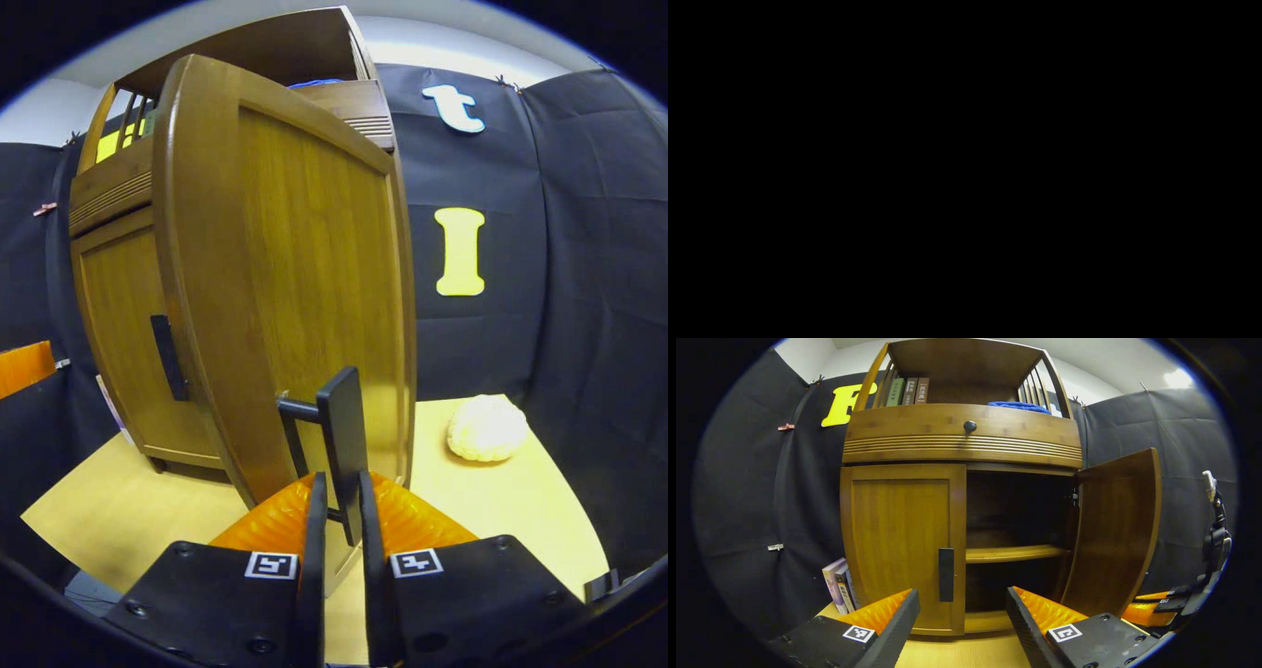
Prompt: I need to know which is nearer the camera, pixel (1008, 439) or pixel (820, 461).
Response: pixel (1008, 439)

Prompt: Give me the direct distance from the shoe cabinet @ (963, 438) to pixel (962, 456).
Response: 46 millimeters

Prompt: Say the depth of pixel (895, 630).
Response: 79 millimeters

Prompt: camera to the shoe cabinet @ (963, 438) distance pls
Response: 357 millimeters

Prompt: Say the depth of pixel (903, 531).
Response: 361 millimeters

